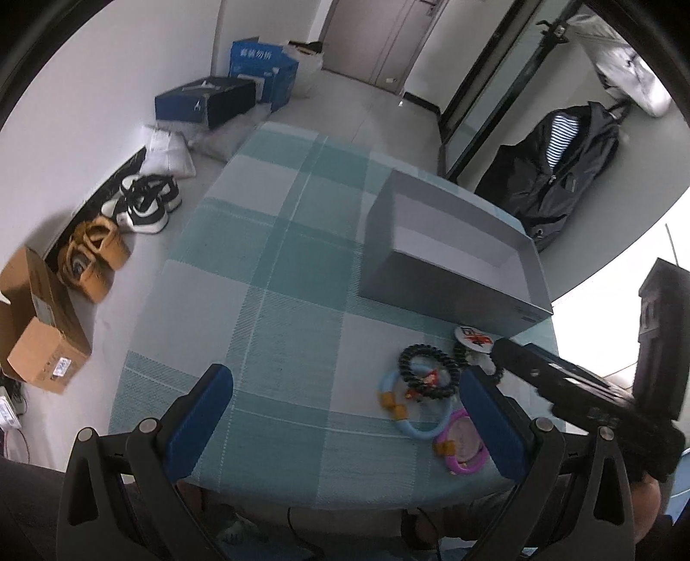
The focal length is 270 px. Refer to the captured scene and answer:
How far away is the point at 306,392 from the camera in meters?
0.167

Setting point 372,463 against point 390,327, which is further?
point 390,327

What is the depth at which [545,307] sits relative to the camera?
20.8 cm

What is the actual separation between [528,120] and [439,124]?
4.639ft

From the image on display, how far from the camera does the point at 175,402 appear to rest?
7.2 centimetres

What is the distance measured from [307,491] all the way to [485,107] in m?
1.411

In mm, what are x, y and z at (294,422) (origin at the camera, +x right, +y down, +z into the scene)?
(-32, 82, 155)

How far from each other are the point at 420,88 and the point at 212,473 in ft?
8.625

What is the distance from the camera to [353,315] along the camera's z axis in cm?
20.5

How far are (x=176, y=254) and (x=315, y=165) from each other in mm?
180

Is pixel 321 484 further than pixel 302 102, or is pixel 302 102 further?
pixel 302 102

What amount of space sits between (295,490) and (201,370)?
0.098 m

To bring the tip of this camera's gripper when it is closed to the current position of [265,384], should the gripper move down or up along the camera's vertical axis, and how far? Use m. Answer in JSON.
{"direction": "down", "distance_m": 0.024}

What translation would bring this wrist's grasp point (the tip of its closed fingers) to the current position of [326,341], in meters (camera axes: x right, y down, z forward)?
(-0.013, -0.001, 0.058)

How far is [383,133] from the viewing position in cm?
131.3

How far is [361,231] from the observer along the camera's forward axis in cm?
24.8

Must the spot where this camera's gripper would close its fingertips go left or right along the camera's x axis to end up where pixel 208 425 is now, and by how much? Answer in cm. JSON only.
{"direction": "left", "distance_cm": 4.9}

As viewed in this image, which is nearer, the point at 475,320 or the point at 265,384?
the point at 265,384

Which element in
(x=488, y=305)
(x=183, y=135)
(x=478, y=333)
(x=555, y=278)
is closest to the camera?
(x=488, y=305)

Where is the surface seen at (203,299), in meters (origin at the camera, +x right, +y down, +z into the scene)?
(-0.101, 0.003, 0.171)

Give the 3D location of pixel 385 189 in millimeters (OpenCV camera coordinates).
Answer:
(35, -90, 216)

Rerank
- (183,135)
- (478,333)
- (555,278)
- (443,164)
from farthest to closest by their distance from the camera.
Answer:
1. (443,164)
2. (183,135)
3. (555,278)
4. (478,333)

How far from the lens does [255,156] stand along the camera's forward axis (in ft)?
0.833

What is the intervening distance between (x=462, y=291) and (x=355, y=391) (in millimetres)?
107

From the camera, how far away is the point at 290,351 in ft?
0.578

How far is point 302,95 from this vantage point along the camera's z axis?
4.038ft

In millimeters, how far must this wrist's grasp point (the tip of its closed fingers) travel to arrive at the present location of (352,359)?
60
